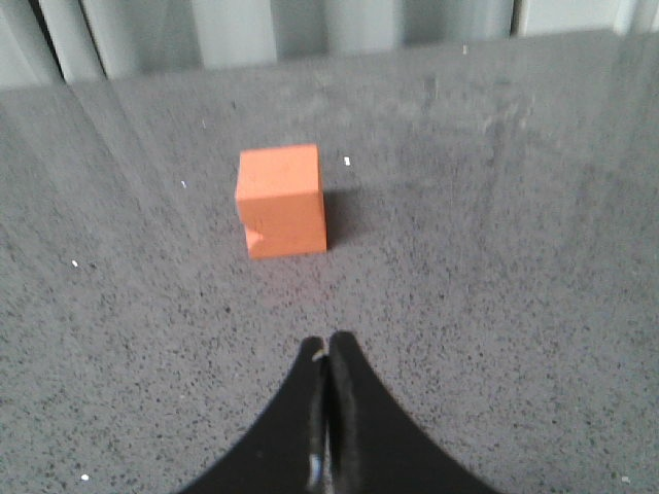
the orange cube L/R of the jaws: left
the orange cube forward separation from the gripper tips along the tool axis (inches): 10
